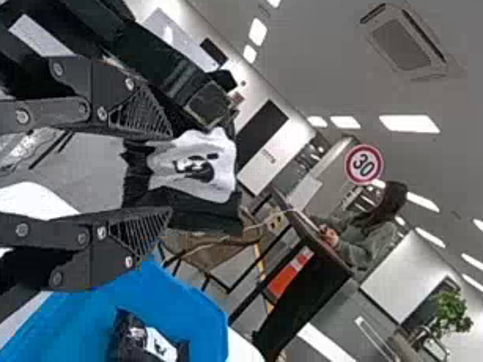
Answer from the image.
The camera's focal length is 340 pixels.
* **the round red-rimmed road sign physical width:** 1.4 feet.
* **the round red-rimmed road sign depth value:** 13.1 feet.
